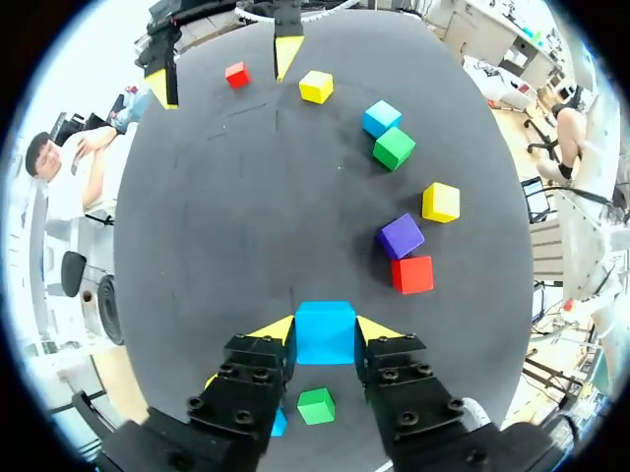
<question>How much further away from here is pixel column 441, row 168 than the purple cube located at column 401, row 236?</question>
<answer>3.5 cm more distance.</answer>
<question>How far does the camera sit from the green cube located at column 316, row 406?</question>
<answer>Roughly 15.7 cm from the viewpoint.</answer>
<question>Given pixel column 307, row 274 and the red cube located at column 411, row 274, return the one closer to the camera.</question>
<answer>Closer: the red cube located at column 411, row 274</answer>
